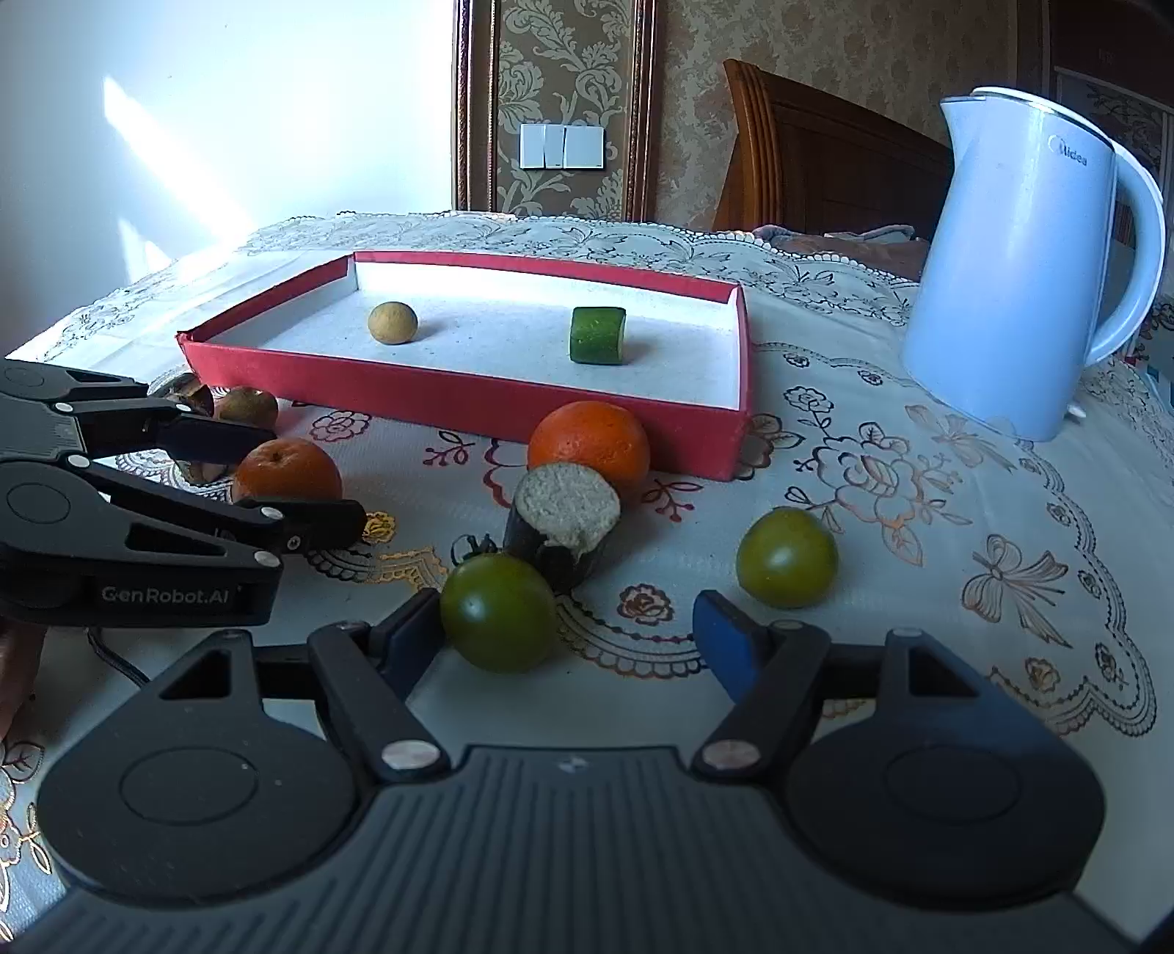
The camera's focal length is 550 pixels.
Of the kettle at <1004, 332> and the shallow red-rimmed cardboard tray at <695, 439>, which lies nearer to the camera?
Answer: the shallow red-rimmed cardboard tray
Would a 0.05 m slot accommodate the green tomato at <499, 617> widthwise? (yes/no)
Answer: yes
